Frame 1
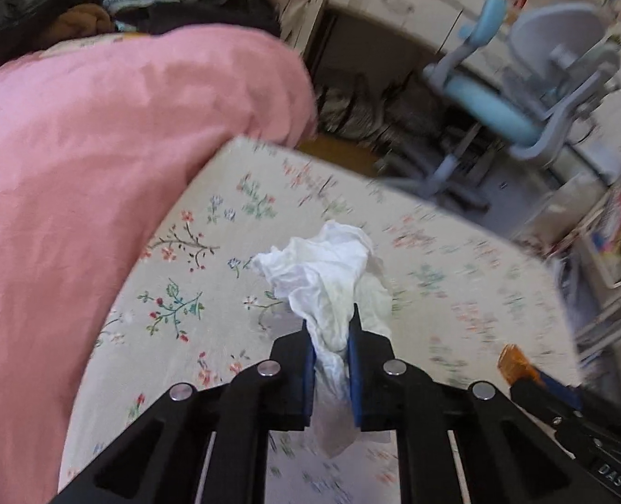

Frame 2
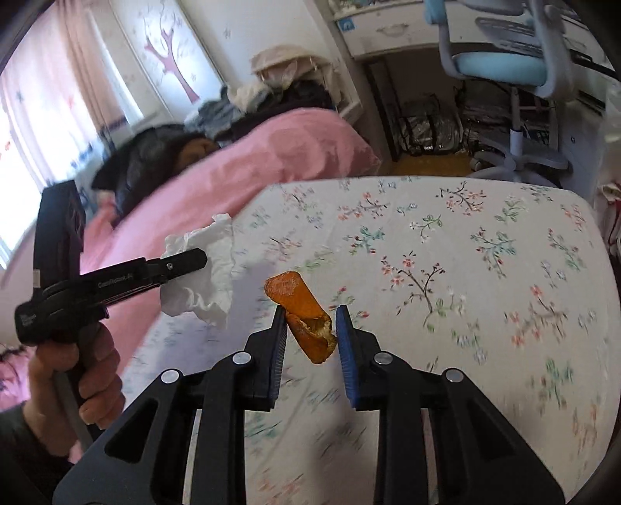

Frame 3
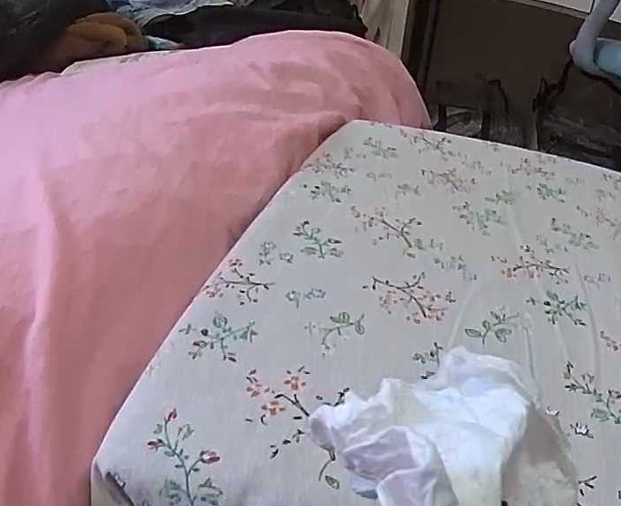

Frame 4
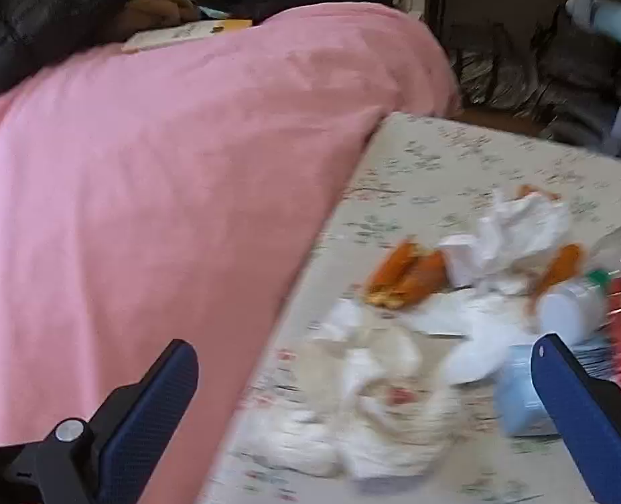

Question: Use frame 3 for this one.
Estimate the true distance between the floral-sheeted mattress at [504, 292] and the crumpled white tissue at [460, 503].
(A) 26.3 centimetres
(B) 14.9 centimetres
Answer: A

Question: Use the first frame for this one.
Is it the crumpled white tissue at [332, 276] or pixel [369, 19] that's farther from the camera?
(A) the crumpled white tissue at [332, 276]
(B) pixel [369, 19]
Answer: B

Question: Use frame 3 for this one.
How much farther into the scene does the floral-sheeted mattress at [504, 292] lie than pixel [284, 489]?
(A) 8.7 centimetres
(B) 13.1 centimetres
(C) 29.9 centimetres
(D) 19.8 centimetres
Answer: B

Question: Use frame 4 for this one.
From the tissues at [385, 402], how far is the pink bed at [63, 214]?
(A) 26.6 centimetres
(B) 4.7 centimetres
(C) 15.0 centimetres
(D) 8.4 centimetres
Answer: A

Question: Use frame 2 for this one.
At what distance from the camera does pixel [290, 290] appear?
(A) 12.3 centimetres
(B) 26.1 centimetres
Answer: A

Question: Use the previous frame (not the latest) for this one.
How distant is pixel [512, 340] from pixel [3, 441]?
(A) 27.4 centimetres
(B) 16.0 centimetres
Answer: A

